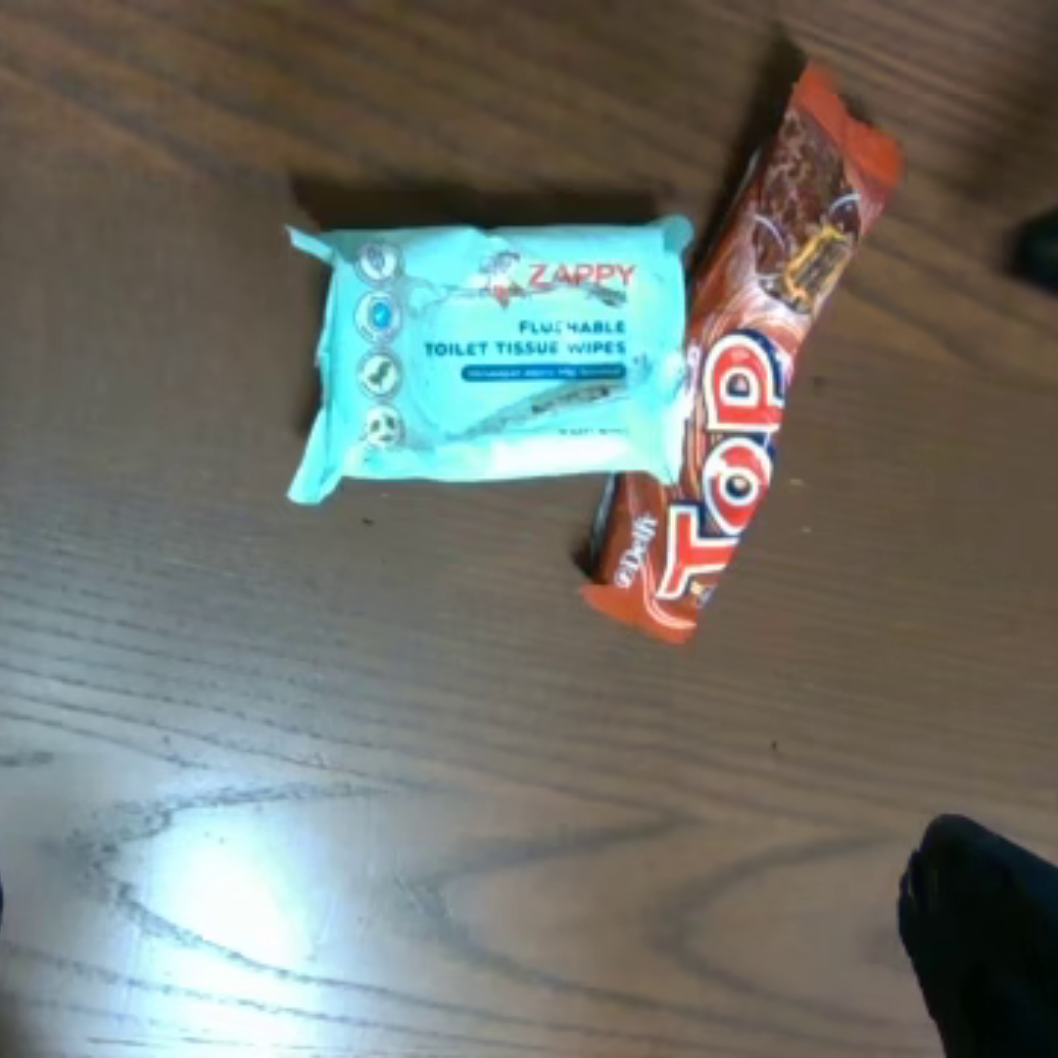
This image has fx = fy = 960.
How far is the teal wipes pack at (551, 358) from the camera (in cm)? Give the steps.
Physical size ≈ 10.8 cm
Endpoints: (317, 366), (679, 355)
Size in the image = √((679 - 317)² + (366 - 355)²) = 362 px
Distance = focal length × physical size / size in the image = 960 × 10.8 / 362 = 28.6 cm
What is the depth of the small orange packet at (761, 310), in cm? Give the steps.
Physical size ≈ 17.5 cm
Endpoints: (630, 625), (846, 107)
Size in the image = √((846 - 630)² + (625 - 107)²) = 561 px
Distance = focal length × physical size / size in the image = 960 × 17.5 / 561 = 29.9 cm
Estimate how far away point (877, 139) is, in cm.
29.7
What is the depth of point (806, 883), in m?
0.365
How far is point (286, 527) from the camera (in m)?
0.301
